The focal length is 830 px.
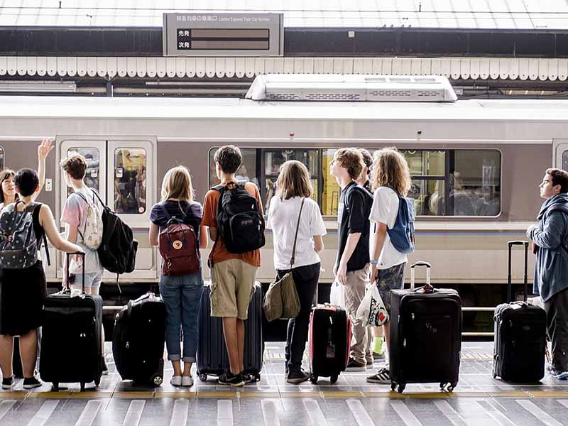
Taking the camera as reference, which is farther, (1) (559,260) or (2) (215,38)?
(2) (215,38)

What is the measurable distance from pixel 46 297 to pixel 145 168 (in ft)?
12.8

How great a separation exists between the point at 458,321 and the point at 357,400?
947 mm

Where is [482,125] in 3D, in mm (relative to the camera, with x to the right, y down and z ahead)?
(2338, -1033, 9776)

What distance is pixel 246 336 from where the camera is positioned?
6373 mm

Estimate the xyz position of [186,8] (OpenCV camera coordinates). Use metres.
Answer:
(-1.54, -3.22, 13.09)

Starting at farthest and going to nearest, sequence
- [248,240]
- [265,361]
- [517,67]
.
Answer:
[517,67] > [265,361] > [248,240]

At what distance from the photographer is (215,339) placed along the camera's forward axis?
6.40m

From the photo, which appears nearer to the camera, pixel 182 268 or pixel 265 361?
pixel 182 268

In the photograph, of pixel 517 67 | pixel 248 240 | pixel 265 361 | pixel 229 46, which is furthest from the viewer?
pixel 517 67

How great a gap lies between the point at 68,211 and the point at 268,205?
3.61 metres

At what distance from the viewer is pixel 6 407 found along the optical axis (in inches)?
221

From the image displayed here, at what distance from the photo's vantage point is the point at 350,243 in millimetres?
6400

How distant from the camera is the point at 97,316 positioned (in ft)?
19.7

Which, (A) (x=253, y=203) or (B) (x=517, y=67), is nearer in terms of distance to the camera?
(A) (x=253, y=203)

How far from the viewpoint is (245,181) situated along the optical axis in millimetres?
9557

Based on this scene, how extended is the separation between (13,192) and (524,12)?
30.4 ft

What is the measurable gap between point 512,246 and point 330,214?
2.18m

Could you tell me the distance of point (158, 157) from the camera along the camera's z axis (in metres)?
9.73

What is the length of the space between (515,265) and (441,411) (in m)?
4.60

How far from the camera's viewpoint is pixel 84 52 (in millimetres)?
9763

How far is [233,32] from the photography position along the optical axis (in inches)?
374

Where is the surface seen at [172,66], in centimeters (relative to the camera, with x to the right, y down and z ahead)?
(-165, -218, 1238)
